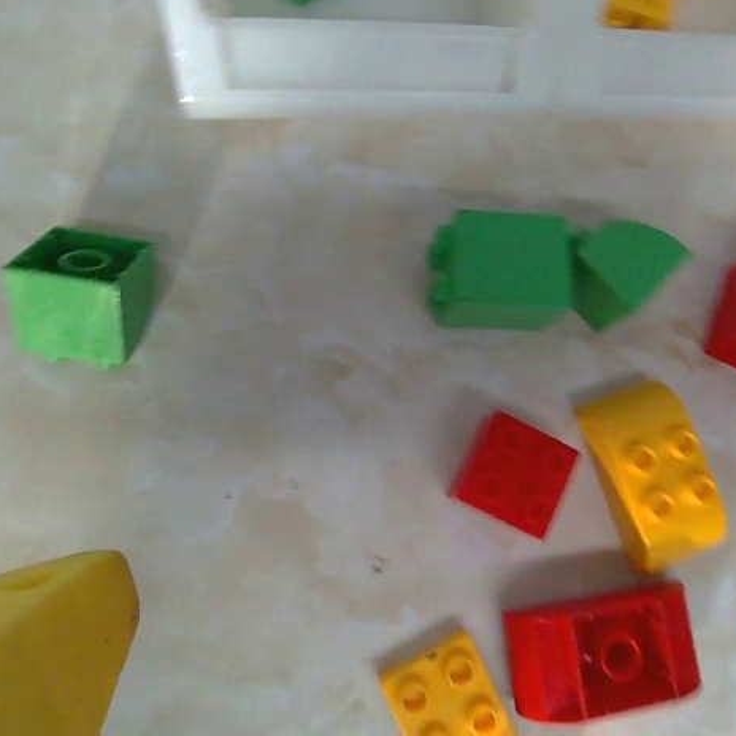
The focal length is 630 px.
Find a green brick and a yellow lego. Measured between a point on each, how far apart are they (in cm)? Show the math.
Green brick: pixel (78, 284), depth: about 17.6 cm
Yellow lego: pixel (660, 489), depth: about 20.5 cm
Offset in the image plane: about 18.7 cm
Depth offset = 20.5 - 17.6 = 2.9 cm
Straight-line distance = sqrt(offset in the image plane^2 + depth offset^2) = sqrt(18.7^2 + 2.9^2) = 18.9 cm
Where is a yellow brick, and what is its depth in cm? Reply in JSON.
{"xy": [441, 695], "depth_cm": 19.1}
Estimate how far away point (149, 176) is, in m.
0.217
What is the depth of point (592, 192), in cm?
24.5
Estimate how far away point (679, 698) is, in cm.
19.0
